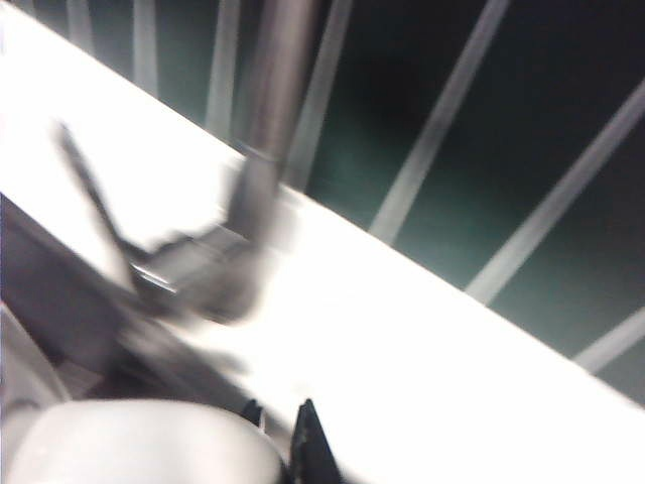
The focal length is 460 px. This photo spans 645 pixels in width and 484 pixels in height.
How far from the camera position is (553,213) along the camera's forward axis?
24.8 cm

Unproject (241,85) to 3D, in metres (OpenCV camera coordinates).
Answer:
(-0.061, -0.109, 0.324)

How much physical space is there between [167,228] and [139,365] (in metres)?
0.117

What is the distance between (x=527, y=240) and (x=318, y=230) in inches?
5.64

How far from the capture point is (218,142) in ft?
1.198

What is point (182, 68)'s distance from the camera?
13.60 inches

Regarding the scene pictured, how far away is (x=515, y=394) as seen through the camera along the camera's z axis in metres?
0.312

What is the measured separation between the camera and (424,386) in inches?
13.01

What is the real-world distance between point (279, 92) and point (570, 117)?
139 millimetres

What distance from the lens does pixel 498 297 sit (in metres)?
0.295

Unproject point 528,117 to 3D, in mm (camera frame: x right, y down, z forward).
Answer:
(101, -62, 231)

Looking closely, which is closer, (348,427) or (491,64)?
(491,64)

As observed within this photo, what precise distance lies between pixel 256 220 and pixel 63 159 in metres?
0.229

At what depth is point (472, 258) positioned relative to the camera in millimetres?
291

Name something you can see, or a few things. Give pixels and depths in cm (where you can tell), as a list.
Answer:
- mug (132,444)
- faucet (270,112): 20.8 cm

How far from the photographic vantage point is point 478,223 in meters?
0.277

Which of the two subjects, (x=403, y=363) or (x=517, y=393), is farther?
(x=403, y=363)
